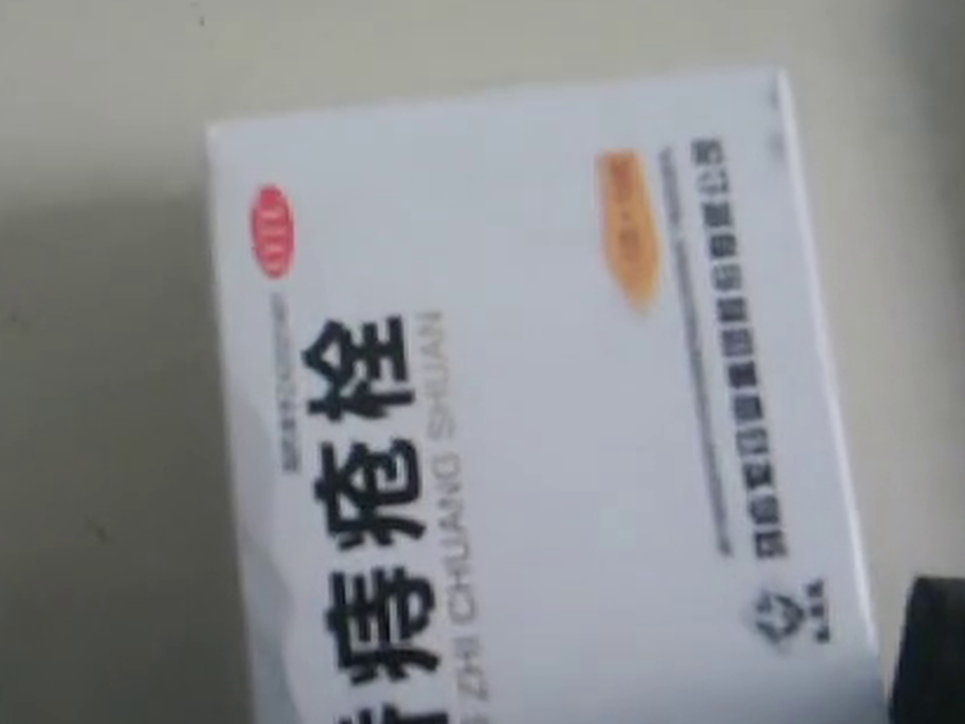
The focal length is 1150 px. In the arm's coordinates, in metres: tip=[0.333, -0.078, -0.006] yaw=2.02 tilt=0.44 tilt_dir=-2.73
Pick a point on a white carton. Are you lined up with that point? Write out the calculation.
White carton: pixel (545, 539)
Going straight down, the gripper lands at: (460, 653)
Gap right in the picture ≈ 0.007 m
Gap up in the picture ≈ 0.014 m
Picture right, in the arm's axes = (cos(yaw), sin(yaw)) = (cos(2.02), sin(2.02)) = (-0.434, 0.901)
Picture up, in the arm's axes = (-sin(yaw), cos(yaw)) = (-0.901, -0.434)
Move = gap right * picture right + gap up * picture up = 0.007 * (-0.434, 0.901) + 0.014 * (-0.901, -0.434) = (-0.016, 0.000) m
Target = tip + move = (0.333, -0.078) + (-0.016, 0.000) = (0.317, -0.078) m
Distance to move = sqrt((-0.016)^2 + 0.000^2) = 0.016 m
Lined up (within 0.02 m)? 0.016 < 0.02, so yes
